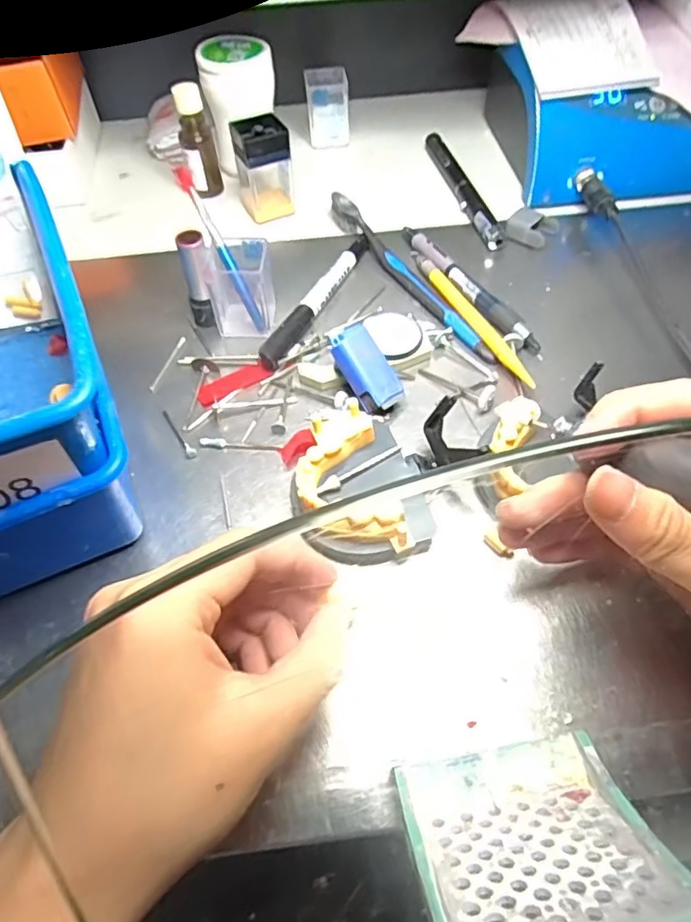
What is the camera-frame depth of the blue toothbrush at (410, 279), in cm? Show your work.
Edge pixels: (331, 194), (490, 363)
True span across the view ≈ 15.2 cm
Span in pixels = √((490 − 331)² + (363 − 194)²) = 232 px
Focal length ≈ 590 px
Distance from the camera = focal length × true span ÷ span in pixels = 590 × 15.2 ÷ 232 = 38.7 cm
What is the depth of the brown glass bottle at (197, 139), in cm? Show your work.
Edge pixels: (181, 80), (211, 197)
True span across the view ≈ 8.9 cm
Span in pixels = √((211 − 181)² + (197 − 80)²) = 121 px
Distance from the camera = focal length × true span ÷ span in pixels = 590 × 8.9 ÷ 121 = 43.4 cm
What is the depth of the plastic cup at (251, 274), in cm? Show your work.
Edge pixels: (233, 238), (248, 337)
True span across the view ≈ 6.1 cm
Span in pixels = √((248 − 233)² + (337 − 238)²) = 100 px
Distance from the camera = focal length × true span ÷ span in pixels = 590 × 6.1 ÷ 100 = 36.0 cm
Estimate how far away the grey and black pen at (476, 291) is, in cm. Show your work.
Edge pixels: (406, 227), (540, 354)
True span across the view ≈ 11.9 cm
Span in pixels = √((540 − 406)² + (354 − 227)²) = 185 px
Distance from the camera = focal length × true span ÷ span in pixels = 590 × 11.9 ÷ 185 = 38.0 cm
